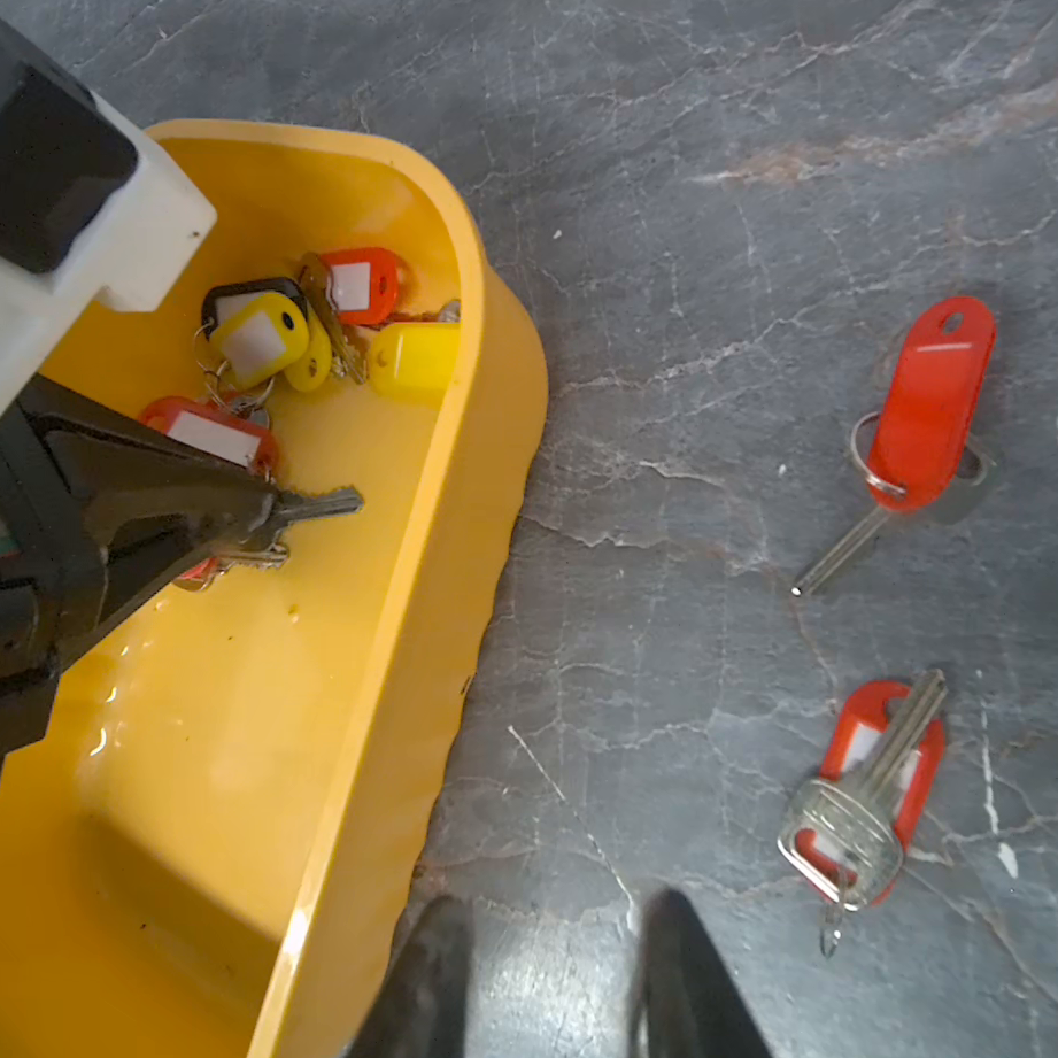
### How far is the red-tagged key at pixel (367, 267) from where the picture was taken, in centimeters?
~25 cm

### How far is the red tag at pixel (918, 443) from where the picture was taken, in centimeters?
~17 cm

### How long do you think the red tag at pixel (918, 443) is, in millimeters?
~49 mm

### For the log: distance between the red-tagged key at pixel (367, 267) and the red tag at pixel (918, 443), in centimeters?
~17 cm

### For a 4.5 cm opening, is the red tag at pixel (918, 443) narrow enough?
yes

